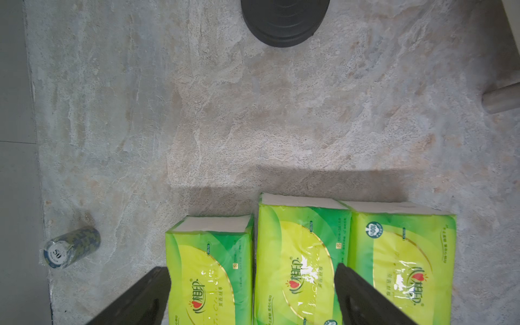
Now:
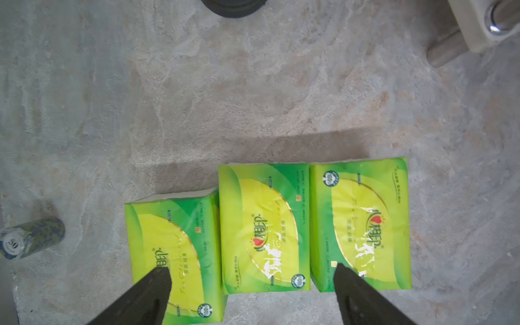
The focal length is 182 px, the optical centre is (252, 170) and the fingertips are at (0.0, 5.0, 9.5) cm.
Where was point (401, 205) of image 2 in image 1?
[447, 264]
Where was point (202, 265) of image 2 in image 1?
[237, 300]
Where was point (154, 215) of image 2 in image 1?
[194, 248]
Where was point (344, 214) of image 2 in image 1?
[385, 268]
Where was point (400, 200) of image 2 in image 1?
[446, 259]
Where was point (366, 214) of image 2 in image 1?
[408, 270]
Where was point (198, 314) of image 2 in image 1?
out of view
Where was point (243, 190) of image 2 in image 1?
[283, 232]
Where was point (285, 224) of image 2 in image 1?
[322, 270]
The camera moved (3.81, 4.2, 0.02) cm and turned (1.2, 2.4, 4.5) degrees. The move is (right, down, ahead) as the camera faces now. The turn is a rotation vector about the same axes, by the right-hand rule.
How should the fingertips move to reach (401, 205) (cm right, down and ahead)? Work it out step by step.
In image 1: (447, 264)
Lens distortion: small, but non-square pixels can throw off triangulation
Depth by eye ≈ 18.1 cm
Right of the camera ≈ 14.9 cm
Down from the camera ≈ 3.2 cm
From the fingertips = (right, down, depth) − fingertips = (14.9, 3.2, 18.1) − (0.0, 5.0, 9.5) = (14.9, -1.8, 8.6) cm
Would the fingertips close on that exact spot? no
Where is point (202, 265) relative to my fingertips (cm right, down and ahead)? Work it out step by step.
In image 1: (237, 300)
Lens distortion: small
Without the rotation = (237, 300) rotated by (-1.2, -2.4, -4.5) degrees = (240, 307)
Shift in y = 307 − 265 = 42 px
Pixels from centre = 307 − 170 = 137 px
Depth = (focal length × move down − pixels from centre × move ahead) / shift = (182 × 4.2 − 137 × 0.02) / 42 = (764.4 − 2.74) / 42 = 761.66 / 42 = 18.1 cm
Right of the camera ≈ -5.0 cm
Down from the camera ≈ 8.8 cm
From the fingertips = (right, down, depth) − fingertips = (-5.0, 8.8, 18.1) − (0.0, 5.0, 9.5) = (-5.0, 3.8, 8.6) cm
Would the fingertips close on that exact spot? no
